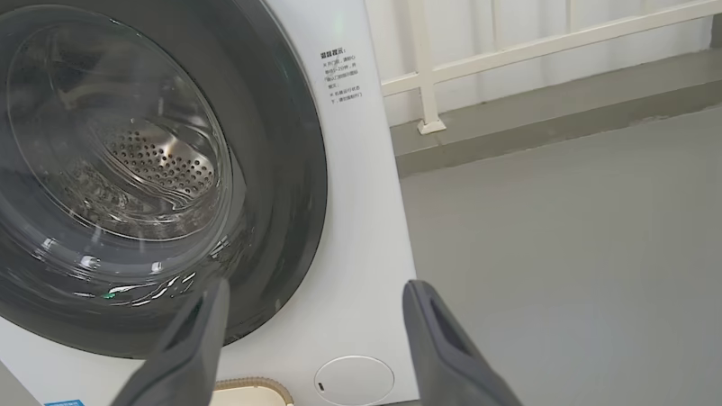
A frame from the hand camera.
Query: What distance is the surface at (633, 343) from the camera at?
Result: The estimated depth of the surface at (633, 343) from the camera is 62.0 cm.
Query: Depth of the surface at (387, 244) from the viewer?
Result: The estimated depth of the surface at (387, 244) from the camera is 47.1 cm.
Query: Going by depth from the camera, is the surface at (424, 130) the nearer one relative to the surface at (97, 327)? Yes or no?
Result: no
